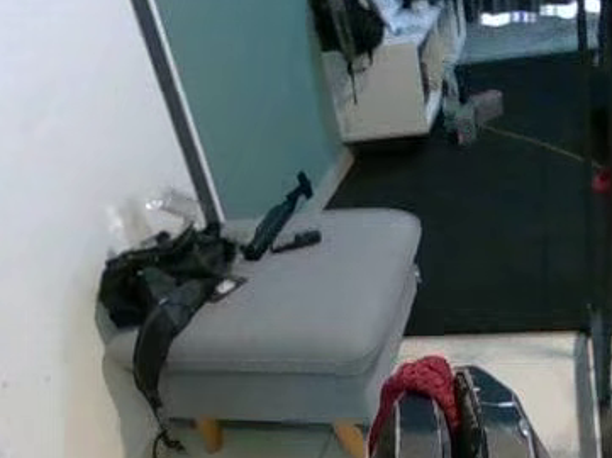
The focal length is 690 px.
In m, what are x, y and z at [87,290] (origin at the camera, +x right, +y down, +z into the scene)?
(-0.389, 0.113, 1.289)

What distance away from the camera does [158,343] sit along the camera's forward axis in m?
1.227

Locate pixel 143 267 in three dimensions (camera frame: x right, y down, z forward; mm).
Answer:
(-289, 71, 1283)

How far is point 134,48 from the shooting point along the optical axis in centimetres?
148.8

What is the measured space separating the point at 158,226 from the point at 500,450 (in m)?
1.340

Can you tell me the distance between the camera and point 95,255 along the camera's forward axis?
1322 millimetres

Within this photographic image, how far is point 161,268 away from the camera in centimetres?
129.0

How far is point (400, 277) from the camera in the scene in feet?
4.355

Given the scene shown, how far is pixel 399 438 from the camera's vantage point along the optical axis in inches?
3.16

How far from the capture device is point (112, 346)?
1.323m

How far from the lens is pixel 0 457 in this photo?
1092 millimetres

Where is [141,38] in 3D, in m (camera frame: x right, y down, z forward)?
(-0.335, -0.392, 1.510)

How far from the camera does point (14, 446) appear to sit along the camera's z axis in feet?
3.655
